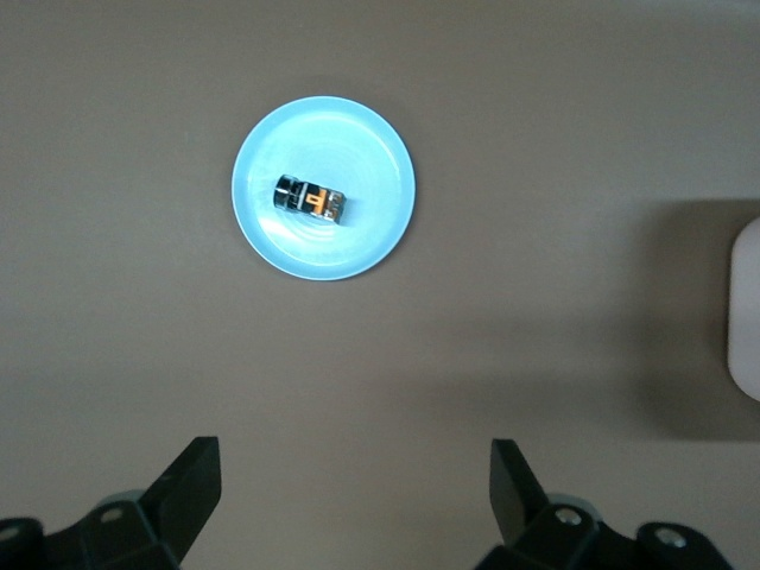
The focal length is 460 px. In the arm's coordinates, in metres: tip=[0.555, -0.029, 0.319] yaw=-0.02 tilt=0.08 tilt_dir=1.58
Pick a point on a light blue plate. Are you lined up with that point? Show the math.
Light blue plate: at (325, 141)
Going straight down, the gripper lands at: (375, 345)
Offset right in the picture ≈ -0.048 m
Offset up in the picture ≈ 0.214 m
Picture right, in the arm's axes = (cos(yaw), sin(yaw)) = (cos(-0.02), sin(-0.02)) = (1.000, -0.020)
Picture up, in the arm's axes = (-sin(yaw), cos(yaw)) = (0.020, 1.000)
Move = offset right * picture right + offset up * picture up = -0.048 * (1.000, -0.020) + 0.214 * (0.020, 1.000) = (-0.044, 0.215) m
New position = tip + move = (0.555, -0.029) + (-0.044, 0.215) = (0.511, 0.186) m
Length of the move = sqrt((-0.044)^2 + 0.215^2) = 0.219 m
Lined up (within 0.02 m)? 0.219 >= 0.02, so no
